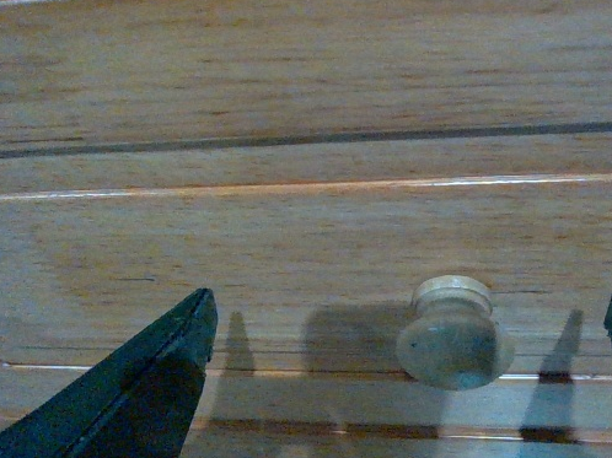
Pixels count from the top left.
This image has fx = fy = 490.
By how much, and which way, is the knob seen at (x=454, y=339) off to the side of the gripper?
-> 10 mm to the right
